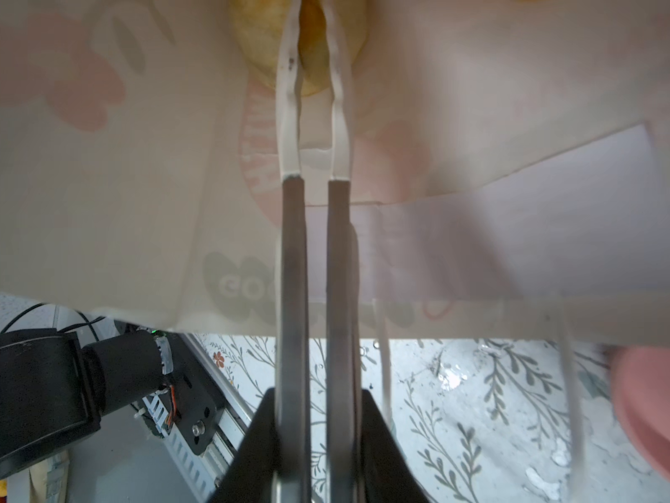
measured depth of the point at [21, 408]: 18.2 cm
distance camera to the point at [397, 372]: 17.6 cm
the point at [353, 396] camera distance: 7.2 cm
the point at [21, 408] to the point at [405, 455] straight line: 25.6 cm
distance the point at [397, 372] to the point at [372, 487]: 11.9 cm
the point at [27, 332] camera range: 20.6 cm
